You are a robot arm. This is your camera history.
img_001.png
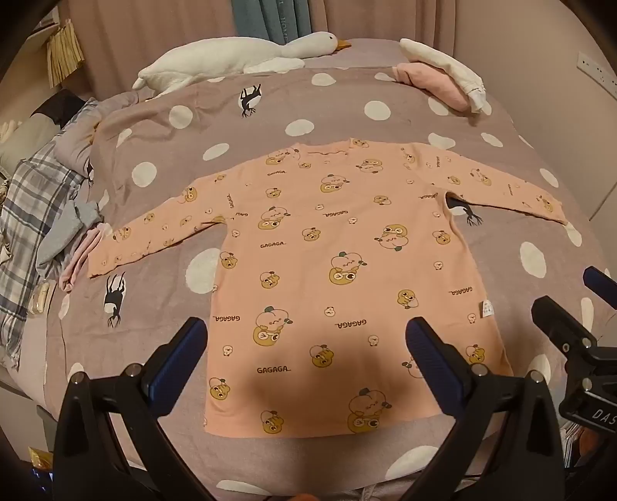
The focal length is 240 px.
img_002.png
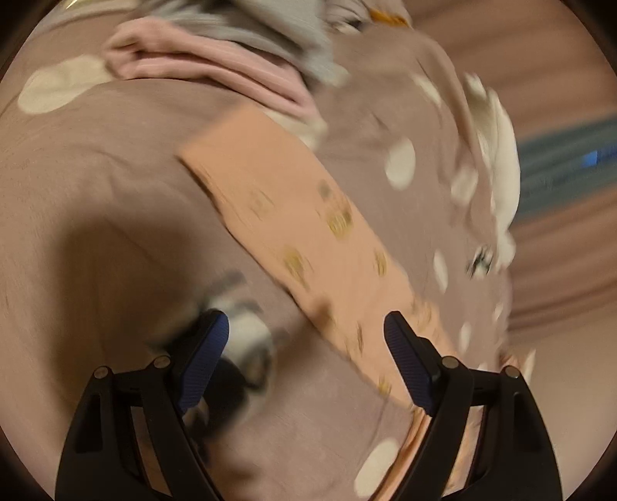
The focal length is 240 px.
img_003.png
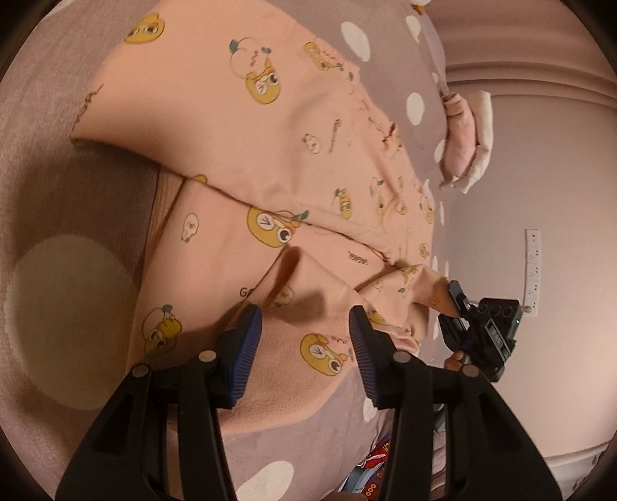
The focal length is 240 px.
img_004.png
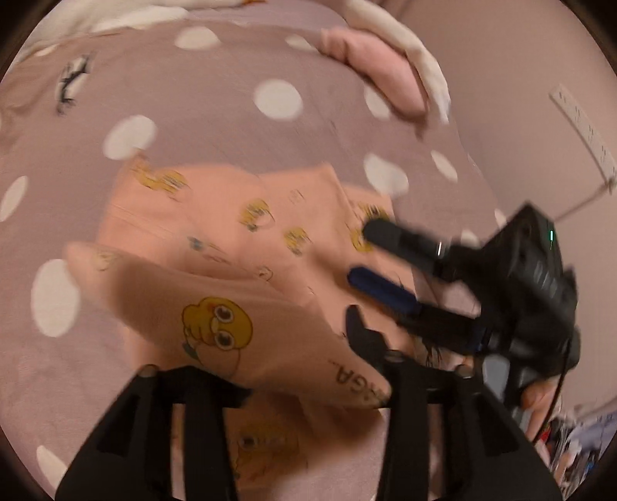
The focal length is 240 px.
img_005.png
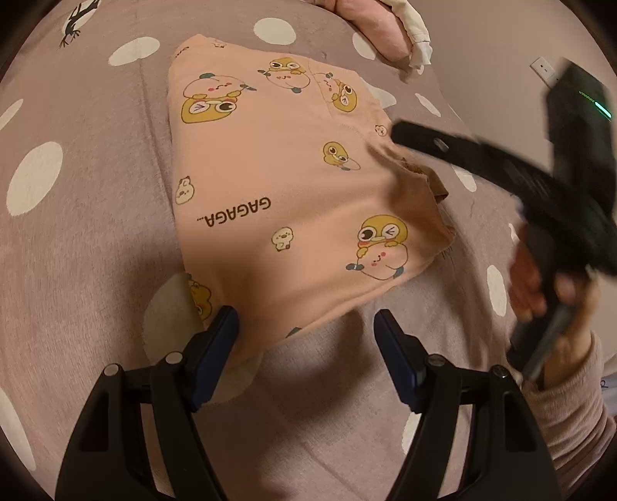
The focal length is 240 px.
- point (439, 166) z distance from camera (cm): 26
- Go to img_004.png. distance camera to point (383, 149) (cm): 31
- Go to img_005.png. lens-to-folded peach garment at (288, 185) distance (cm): 11
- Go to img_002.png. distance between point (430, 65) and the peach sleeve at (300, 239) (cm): 39
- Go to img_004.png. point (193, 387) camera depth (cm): 6
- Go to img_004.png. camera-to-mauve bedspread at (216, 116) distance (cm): 23
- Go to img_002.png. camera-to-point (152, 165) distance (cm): 10
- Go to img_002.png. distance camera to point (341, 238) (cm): 20
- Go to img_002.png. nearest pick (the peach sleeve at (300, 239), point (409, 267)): peach sleeve at (300, 239)
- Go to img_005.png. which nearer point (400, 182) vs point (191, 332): point (191, 332)
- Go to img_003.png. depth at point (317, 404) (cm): 13
